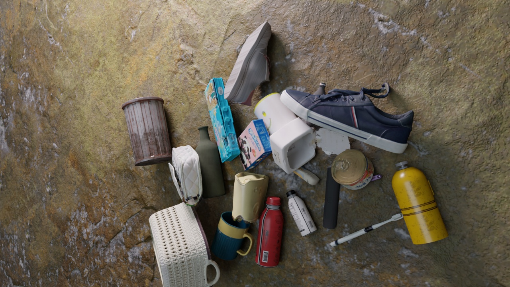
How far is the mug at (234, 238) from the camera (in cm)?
100.1
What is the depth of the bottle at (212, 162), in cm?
105.9
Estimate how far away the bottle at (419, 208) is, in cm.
75.4
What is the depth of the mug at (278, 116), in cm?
92.7
